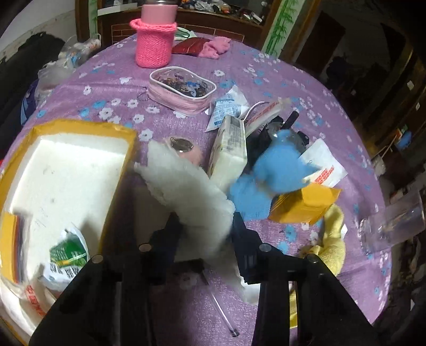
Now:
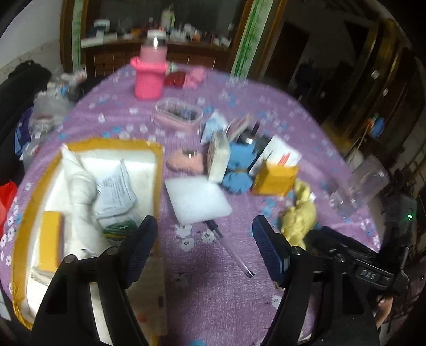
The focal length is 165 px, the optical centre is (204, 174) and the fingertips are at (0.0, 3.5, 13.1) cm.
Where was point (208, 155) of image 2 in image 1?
[211, 151]
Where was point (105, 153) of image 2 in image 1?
[74, 138]
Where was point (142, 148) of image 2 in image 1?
[111, 135]
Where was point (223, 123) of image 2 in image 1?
[242, 105]
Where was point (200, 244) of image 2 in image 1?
[174, 289]
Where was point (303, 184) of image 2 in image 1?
[336, 210]
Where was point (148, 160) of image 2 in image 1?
[121, 151]
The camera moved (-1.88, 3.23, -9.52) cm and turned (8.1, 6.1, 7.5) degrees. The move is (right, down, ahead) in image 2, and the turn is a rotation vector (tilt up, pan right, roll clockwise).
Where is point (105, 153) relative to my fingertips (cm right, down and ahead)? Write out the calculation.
Same point in image 1: (74, 138)
Lens distortion: too large to triangulate
Estimated depth: about 22.8 cm
Right of the camera: about -15.8 cm
Down from the camera: about -3.4 cm
From the fingertips = (right, down, depth) - fingertips = (-15.8, -3.4, 22.8) - (0.0, 3.5, 13.1) = (-15.8, -6.9, 9.7) cm
Between the fingers? no
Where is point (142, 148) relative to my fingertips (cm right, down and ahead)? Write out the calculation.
Same point in image 1: (111, 135)
Lens distortion: too large to triangulate
Estimated depth: about 23.1 cm
Right of the camera: about -9.2 cm
Down from the camera: about -3.9 cm
From the fingertips = (right, down, depth) - fingertips = (-9.2, -3.9, 23.1) - (0.0, 3.5, 13.1) = (-9.2, -7.4, 10.0) cm
Between the fingers? no
